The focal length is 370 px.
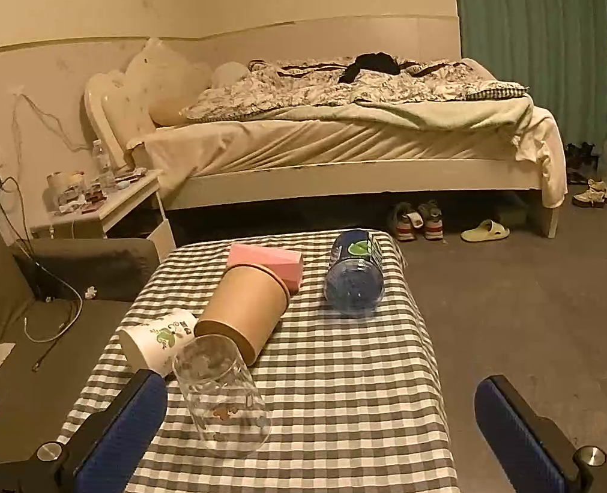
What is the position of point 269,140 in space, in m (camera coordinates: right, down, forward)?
(-0.144, -0.440, 1.489)

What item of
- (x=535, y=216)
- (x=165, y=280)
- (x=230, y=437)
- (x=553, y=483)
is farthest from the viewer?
(x=535, y=216)

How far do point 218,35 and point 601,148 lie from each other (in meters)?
3.485

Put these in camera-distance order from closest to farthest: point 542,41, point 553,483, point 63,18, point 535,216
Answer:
point 553,483, point 63,18, point 535,216, point 542,41

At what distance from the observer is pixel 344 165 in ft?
4.859

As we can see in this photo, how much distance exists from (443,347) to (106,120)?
5.441 ft

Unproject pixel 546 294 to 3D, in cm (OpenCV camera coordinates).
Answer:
(90.8, 17.0, 116.4)

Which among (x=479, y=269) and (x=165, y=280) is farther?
(x=479, y=269)

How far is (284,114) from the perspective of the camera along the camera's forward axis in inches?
58.91

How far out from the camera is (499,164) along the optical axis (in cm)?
138.9

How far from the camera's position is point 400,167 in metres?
1.454

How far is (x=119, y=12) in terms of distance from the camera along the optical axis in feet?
5.215

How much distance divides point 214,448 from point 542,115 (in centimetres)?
166.7

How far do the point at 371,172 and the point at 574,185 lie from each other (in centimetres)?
166.4

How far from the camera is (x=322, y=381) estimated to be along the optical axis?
357 mm

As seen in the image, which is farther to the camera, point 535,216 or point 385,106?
point 535,216

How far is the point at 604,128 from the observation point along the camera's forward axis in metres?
2.473

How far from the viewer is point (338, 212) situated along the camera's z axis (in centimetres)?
185.4

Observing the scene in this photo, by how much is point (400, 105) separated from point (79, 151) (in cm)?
141.4

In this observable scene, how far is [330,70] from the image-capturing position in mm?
2071

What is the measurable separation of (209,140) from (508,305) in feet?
4.477

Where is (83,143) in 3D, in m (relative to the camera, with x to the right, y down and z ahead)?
(-1.017, -0.486, 1.444)
